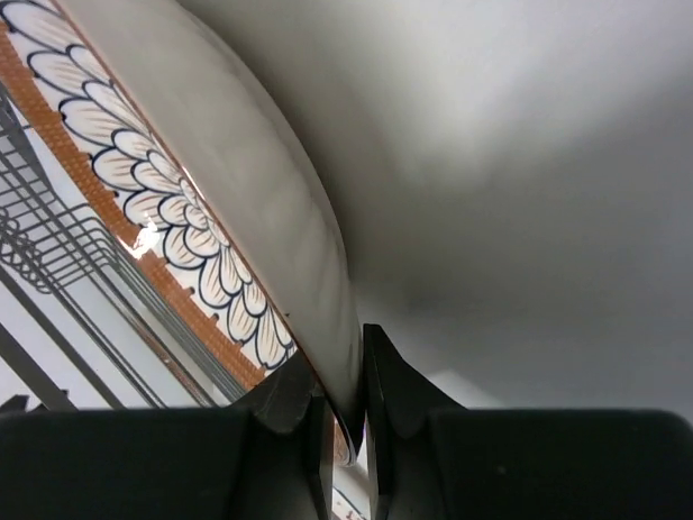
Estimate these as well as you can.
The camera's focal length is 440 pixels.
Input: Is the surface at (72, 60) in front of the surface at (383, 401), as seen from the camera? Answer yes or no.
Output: No.
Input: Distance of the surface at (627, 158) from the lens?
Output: 6.1 centimeters.
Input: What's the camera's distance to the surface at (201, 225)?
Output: 21.4 centimeters.
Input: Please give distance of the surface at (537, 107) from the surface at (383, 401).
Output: 5.6 centimeters.
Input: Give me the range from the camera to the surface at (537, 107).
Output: 6.7 centimeters.
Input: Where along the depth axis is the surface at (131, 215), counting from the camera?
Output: 22.6 centimeters.
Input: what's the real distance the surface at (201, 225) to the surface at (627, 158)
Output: 18.8 centimeters.
